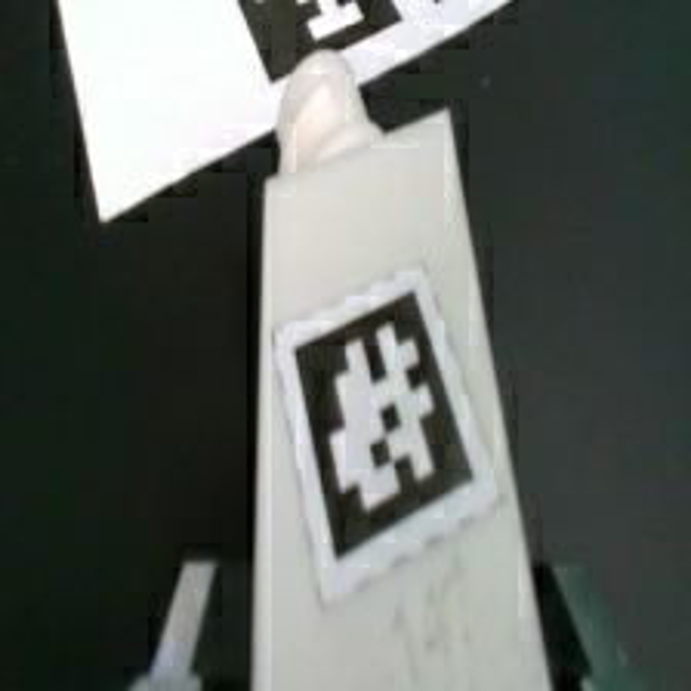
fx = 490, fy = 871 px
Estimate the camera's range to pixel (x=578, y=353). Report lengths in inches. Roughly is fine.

About 5 inches from the camera.

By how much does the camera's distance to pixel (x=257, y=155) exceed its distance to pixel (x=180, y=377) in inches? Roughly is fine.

1 inch, approximately.

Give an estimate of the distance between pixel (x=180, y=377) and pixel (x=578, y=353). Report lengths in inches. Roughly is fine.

4 inches or so.

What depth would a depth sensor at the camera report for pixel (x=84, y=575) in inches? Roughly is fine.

Roughly 4 inches.

